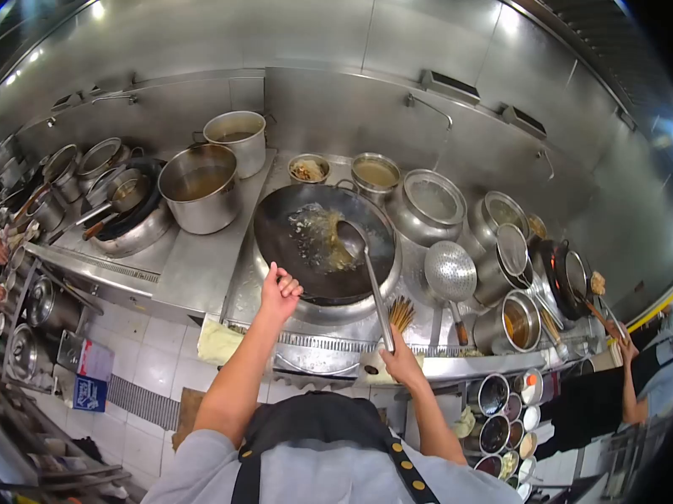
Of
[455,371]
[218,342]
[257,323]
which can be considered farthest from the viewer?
[455,371]

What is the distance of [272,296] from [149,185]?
35.64 inches

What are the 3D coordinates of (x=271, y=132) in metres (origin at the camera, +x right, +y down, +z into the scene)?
(-0.350, -0.668, 1.294)

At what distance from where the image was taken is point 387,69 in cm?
96.9

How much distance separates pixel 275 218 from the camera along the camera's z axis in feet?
2.647

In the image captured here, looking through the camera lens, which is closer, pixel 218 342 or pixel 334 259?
pixel 218 342

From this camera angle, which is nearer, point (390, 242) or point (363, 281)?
point (363, 281)

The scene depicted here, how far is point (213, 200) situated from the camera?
0.827 m

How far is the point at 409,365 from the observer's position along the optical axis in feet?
1.597

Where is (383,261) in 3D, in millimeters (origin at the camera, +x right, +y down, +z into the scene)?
(146, 31, 795)

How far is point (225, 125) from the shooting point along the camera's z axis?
105.6cm

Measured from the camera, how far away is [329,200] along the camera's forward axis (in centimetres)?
92.7

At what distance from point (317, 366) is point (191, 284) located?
1.693ft

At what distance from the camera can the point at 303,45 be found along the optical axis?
95.3 centimetres

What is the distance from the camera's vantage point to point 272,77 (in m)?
1.084

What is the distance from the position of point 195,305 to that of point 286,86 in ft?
3.670

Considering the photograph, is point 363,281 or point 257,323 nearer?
point 257,323

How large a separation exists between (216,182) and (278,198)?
1.295ft

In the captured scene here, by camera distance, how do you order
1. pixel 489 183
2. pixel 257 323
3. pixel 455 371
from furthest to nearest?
pixel 489 183 > pixel 455 371 > pixel 257 323

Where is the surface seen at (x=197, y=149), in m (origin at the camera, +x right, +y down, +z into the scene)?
(-0.537, -0.409, 0.851)

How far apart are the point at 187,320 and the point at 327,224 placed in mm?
1233

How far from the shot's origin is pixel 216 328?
711 millimetres

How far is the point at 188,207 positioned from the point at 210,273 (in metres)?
0.254
